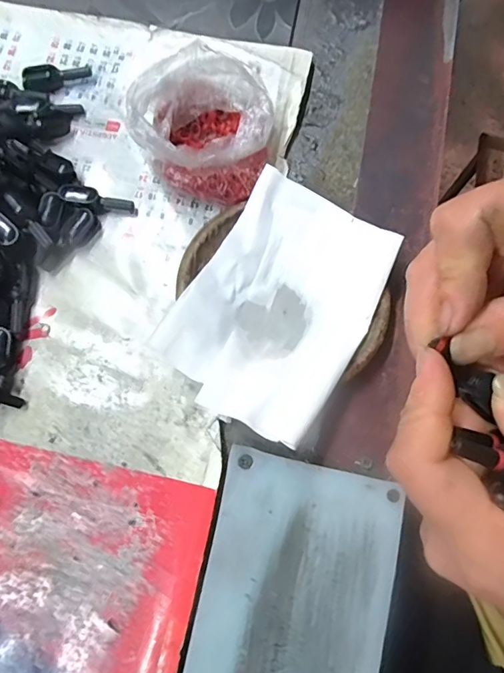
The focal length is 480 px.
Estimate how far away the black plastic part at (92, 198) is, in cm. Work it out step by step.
Edges: (59, 189), (134, 214)
Real size: about 4.8 cm
Apparent size = sqrt((134 - 59)^2 + (214 - 189)^2) = 79 px
Depth = focal length * real size / apparent size = 480 * 4.8 / 79 = 29.2 cm
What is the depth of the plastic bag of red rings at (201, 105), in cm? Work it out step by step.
Edges: (199, 41), (200, 200)
Real size: about 9.3 cm
Apparent size = sqrt((200 - 199)^2 + (200 - 41)^2) = 159 px
Depth = focal length * real size / apparent size = 480 * 9.3 / 159 = 28.1 cm
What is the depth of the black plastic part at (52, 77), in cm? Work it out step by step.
Edges: (22, 77), (91, 77)
Real size: about 4.5 cm
Apparent size = 91 - 22 = 69 px
Depth = focal length * real size / apparent size = 480 * 4.5 / 69 = 31.3 cm
